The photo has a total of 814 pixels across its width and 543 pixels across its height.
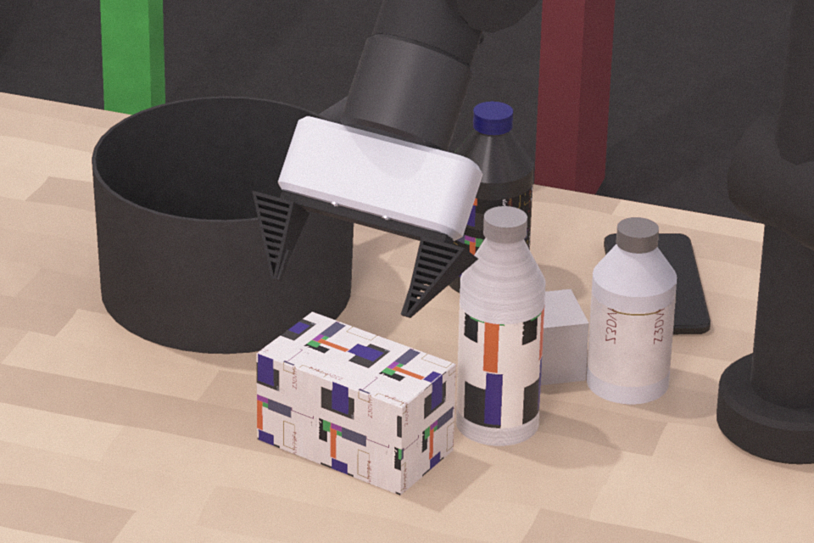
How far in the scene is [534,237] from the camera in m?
2.36

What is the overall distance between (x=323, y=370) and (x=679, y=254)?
0.40 m

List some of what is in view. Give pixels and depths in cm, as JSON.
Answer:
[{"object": "box", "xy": [355, 402], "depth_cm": 203.1}]

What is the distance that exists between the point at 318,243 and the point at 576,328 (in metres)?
0.20

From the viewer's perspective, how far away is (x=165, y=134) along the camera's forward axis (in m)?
2.31

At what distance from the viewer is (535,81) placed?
4110 millimetres

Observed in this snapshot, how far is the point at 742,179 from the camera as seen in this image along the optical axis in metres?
2.02

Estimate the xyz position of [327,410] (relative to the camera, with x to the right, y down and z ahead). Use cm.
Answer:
(-5.5, 9.6, 204.9)

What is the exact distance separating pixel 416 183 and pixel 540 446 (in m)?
0.42

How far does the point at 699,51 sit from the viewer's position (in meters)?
4.20

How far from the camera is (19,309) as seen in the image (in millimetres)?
2251

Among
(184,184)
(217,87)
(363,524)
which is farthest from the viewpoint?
(217,87)

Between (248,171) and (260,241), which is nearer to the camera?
(260,241)

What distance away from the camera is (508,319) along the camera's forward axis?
204.8 cm

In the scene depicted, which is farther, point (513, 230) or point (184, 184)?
point (184, 184)

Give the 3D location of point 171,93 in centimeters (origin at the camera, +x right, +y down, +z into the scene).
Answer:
(-32.4, -24.5, 405.8)

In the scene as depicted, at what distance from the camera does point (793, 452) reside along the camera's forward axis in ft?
6.82

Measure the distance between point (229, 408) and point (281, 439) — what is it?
0.07 meters
